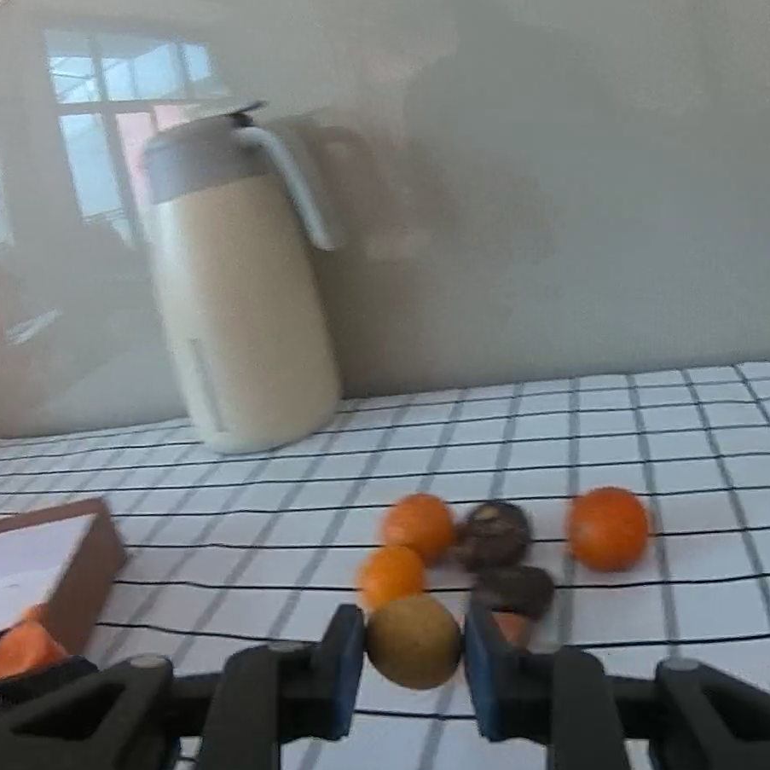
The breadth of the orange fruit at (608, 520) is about 4.0 centimetres.
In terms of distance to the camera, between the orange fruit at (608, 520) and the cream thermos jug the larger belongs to the cream thermos jug.
